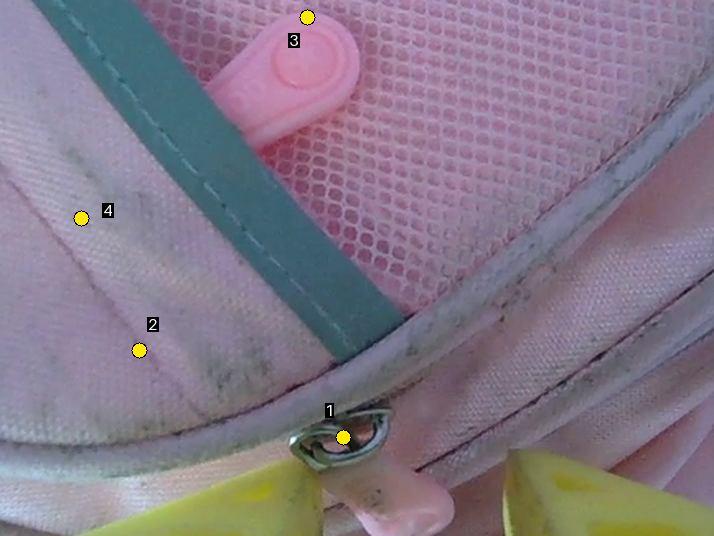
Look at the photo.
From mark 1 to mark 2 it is 0.026 m.
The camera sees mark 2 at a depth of 0.075 m.
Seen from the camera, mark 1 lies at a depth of 0.079 m.
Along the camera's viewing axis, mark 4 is 0.075 m out.
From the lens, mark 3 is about 0.079 m away.
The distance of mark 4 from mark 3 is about 0.036 m.
